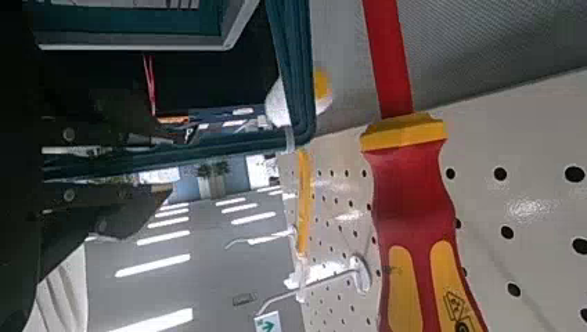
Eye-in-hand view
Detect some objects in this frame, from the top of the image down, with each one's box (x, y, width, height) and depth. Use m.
- teal plastic crate: [43, 0, 273, 180], 0.110 m
- white perforated pegboard: [303, 72, 284, 260], 0.136 m
- yellow plastic strip: [360, 112, 87, 39], 0.078 m
- red yellow screwdriver: [361, 113, 126, 219], 0.081 m
- yellow plastic strip: [298, 148, 15, 108], 0.263 m
- yellow plastic strip: [431, 241, 52, 91], 0.079 m
- yellow plastic strip: [388, 246, 36, 86], 0.082 m
- white metal hook: [255, 255, 117, 62], 0.279 m

